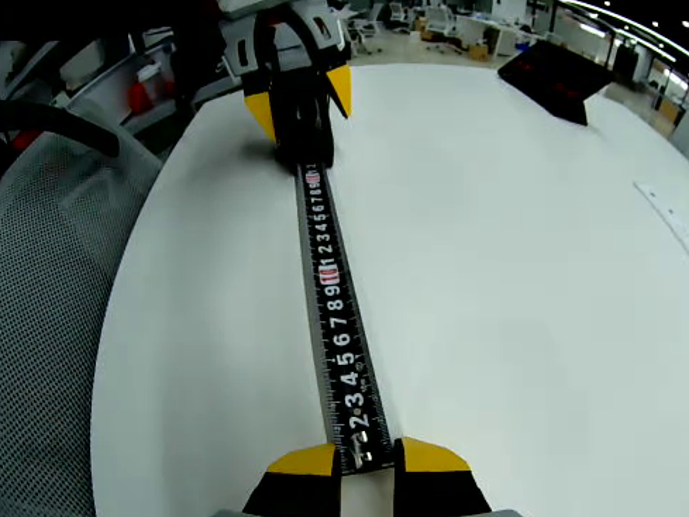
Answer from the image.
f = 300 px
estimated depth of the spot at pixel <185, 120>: 990 mm
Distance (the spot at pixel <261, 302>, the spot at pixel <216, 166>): 200 mm
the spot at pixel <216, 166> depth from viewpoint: 299 mm
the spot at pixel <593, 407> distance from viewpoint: 105 mm
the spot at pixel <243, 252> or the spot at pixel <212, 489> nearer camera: the spot at pixel <212, 489>
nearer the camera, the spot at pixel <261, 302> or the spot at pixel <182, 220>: the spot at pixel <261, 302>
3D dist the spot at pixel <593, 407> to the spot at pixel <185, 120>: 1345 mm
